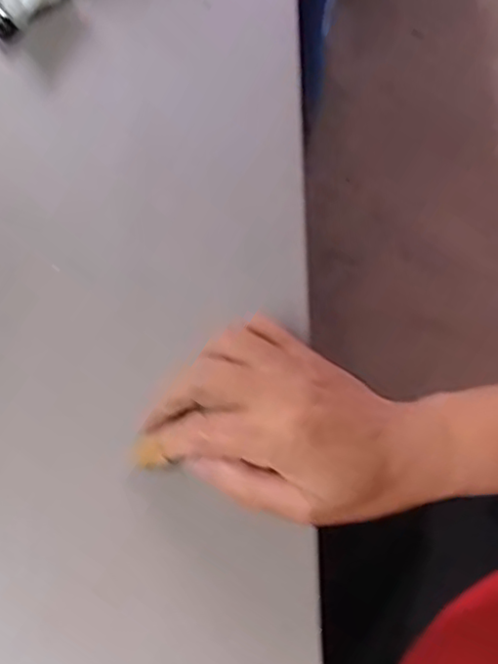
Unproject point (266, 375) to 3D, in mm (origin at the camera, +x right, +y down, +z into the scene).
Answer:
(7, 21, 308)

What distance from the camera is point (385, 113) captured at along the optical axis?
1.586 metres

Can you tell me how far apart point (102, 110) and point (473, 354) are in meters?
0.889

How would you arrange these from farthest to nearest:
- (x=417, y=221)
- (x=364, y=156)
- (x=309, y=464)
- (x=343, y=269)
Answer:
(x=364, y=156)
(x=417, y=221)
(x=343, y=269)
(x=309, y=464)

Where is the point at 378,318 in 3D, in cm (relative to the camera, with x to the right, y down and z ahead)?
(22.2, -1.6, 120.0)

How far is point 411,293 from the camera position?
125.1cm

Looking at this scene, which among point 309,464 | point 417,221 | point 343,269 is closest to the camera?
point 309,464

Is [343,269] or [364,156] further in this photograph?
[364,156]

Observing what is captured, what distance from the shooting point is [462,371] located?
116.6 cm

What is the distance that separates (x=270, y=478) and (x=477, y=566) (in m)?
0.220

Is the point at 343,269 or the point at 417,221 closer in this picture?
the point at 343,269

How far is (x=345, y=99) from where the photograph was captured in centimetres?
158.0

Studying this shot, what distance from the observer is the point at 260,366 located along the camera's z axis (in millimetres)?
313

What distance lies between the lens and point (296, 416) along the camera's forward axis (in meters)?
0.295

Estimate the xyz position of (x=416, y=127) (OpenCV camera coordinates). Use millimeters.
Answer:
(361, -440, 1599)

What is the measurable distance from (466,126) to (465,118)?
0.63 inches

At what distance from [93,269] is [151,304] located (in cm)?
4.2

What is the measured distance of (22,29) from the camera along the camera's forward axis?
1.542ft

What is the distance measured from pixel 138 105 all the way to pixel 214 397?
0.870 feet

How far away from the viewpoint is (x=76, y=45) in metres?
0.478

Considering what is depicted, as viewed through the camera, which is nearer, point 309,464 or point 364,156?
point 309,464

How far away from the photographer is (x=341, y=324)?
1175mm

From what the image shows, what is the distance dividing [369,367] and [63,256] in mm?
845
